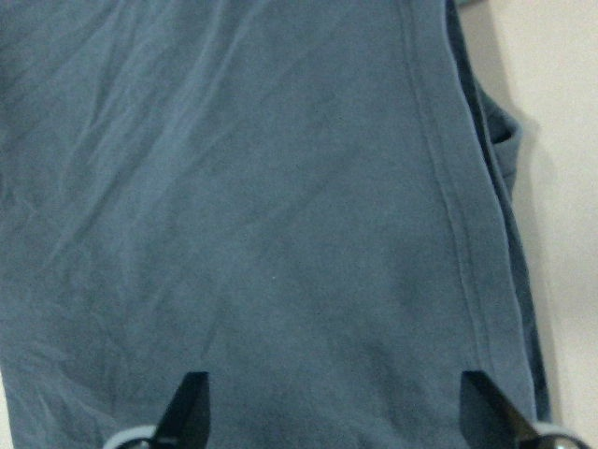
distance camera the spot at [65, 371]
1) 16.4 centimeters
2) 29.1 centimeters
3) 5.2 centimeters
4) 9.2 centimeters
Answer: 2)
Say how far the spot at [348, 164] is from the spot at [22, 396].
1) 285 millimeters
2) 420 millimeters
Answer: 1)
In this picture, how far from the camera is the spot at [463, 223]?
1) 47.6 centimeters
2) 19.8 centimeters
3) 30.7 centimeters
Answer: 2)
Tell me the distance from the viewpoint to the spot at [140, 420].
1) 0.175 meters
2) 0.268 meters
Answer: 2)
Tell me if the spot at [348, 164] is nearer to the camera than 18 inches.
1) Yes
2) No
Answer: 1)
